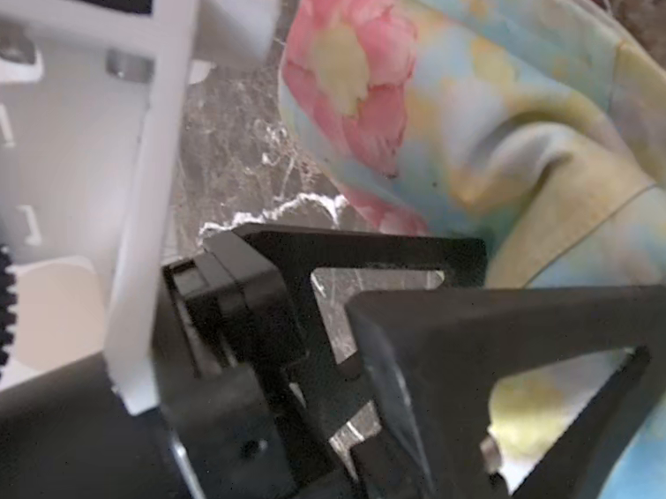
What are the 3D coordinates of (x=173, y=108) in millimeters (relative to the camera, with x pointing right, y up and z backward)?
(-23, 19, -99)

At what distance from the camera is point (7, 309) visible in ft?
0.361

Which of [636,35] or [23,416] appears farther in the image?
[636,35]

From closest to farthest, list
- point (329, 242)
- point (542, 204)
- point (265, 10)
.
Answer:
1. point (265, 10)
2. point (542, 204)
3. point (329, 242)

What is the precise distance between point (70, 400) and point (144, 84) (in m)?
0.055

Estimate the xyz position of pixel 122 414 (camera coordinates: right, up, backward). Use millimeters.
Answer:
(-37, -29, -113)

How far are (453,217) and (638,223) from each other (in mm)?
49

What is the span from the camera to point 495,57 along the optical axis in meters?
0.142

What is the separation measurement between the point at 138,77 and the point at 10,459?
0.064 m

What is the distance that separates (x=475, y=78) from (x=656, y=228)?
5.3 centimetres

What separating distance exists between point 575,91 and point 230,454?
108 mm

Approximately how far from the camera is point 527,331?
93 mm

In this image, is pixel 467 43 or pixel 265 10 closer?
pixel 265 10

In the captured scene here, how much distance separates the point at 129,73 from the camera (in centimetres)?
10.5

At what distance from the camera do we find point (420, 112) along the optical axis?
0.147 metres

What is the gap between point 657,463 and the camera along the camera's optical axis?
4.75 inches

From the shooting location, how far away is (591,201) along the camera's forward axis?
12.7 cm

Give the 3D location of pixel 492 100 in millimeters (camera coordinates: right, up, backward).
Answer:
(38, 32, -138)

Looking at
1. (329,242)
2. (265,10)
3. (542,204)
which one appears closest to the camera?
(265,10)

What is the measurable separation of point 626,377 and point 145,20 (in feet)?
0.347

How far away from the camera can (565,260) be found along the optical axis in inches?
5.15

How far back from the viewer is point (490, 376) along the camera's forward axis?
3.46 inches
